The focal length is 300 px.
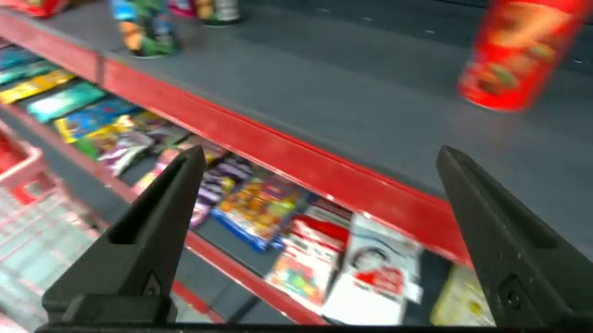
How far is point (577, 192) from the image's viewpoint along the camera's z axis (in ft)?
0.792

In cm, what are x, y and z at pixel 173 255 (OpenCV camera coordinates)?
(-3.9, 2.8, 9.6)

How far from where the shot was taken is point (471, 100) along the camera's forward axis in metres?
0.338

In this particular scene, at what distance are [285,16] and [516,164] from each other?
425 millimetres

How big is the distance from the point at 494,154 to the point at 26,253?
163.6 centimetres

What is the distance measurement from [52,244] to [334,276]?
1.262 meters

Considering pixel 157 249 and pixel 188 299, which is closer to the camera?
pixel 157 249

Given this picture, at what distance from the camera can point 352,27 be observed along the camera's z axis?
49.1 centimetres

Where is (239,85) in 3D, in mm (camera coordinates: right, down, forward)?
(-68, -97, 355)

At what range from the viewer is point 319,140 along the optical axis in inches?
11.08

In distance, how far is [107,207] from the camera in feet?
3.853

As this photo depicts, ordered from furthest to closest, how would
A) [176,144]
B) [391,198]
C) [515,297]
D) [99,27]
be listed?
[176,144] → [99,27] → [391,198] → [515,297]

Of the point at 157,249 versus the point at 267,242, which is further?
the point at 267,242

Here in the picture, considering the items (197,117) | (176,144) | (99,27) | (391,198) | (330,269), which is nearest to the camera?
(391,198)

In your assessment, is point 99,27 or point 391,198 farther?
point 99,27

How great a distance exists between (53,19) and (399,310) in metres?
0.800

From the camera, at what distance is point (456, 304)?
567mm

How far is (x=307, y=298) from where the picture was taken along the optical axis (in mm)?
593

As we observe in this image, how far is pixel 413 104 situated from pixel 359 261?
0.378 meters

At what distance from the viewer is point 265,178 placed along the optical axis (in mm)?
764

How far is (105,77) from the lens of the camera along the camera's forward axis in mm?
416

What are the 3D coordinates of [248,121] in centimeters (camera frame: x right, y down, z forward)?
(-4.9, -4.7, 30.7)

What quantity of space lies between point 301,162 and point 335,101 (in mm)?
93
